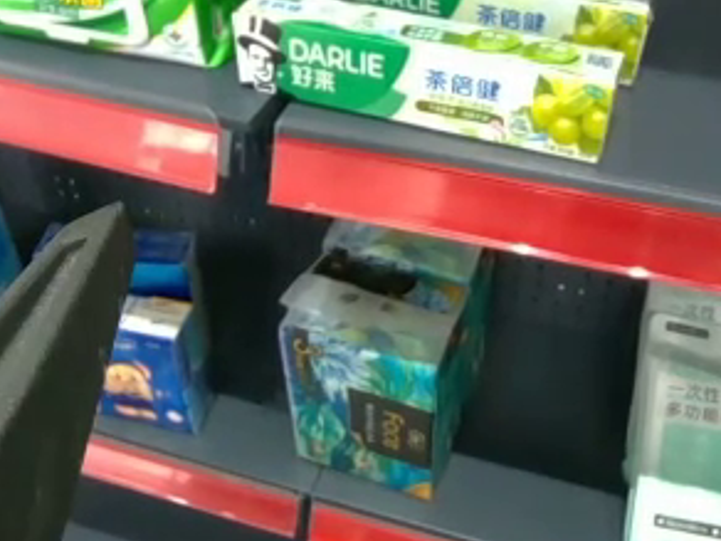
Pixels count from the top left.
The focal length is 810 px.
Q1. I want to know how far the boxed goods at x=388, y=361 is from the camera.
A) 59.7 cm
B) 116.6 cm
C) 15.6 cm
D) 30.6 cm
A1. A

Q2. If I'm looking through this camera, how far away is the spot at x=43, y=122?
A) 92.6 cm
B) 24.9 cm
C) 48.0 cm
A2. C

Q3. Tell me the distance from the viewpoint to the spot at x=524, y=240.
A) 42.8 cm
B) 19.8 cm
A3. A

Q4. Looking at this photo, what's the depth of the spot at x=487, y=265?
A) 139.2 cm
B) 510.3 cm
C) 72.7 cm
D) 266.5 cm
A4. C

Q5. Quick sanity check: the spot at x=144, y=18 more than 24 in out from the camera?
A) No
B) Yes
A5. A

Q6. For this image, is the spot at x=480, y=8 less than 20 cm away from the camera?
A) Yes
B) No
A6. B

